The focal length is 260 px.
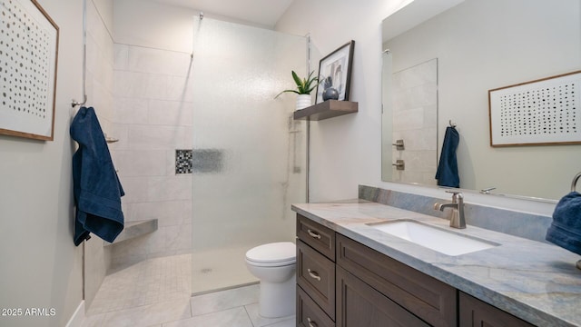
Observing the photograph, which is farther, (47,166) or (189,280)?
(189,280)

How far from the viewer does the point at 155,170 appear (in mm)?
2994

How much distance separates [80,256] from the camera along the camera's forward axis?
177 cm

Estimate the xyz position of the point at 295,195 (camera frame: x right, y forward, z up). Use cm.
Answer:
(5, 254, -31)

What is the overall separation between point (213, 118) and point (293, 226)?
49.1 inches

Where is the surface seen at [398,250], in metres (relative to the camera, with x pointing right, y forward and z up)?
(0.35, 0.85, -0.28)

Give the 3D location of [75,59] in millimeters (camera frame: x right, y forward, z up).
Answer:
(-1384, 1684, 670)

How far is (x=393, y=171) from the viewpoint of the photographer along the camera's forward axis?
5.29 feet

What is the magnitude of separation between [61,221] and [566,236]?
2.16 meters

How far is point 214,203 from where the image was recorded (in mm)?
2223

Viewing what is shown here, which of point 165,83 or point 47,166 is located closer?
point 47,166

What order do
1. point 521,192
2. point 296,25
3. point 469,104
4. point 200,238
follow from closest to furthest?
point 521,192 → point 469,104 → point 200,238 → point 296,25

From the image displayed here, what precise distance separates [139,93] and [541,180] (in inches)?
133

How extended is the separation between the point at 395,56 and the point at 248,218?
1.70 metres

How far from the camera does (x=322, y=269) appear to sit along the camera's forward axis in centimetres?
132

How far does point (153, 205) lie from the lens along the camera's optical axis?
2982 mm

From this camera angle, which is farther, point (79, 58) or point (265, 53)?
point (265, 53)

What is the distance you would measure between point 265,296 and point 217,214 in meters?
0.77

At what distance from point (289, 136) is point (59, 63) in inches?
66.0

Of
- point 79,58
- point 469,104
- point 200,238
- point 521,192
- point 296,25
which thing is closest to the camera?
point 521,192

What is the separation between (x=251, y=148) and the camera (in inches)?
91.2

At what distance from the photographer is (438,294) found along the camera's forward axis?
0.74m

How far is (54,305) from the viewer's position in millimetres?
1392
